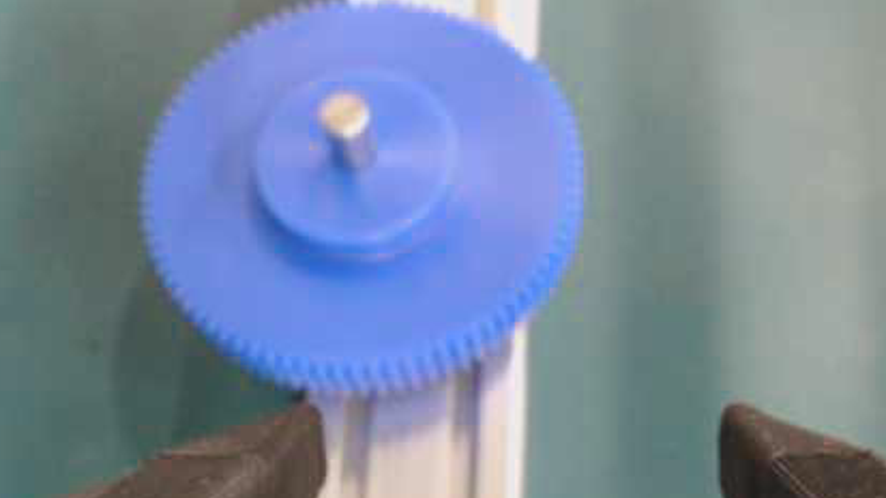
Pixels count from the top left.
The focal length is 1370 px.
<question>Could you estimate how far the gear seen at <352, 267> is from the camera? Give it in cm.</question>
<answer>approx. 35.8 cm</answer>
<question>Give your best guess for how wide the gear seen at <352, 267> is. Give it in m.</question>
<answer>approx. 0.119 m</answer>
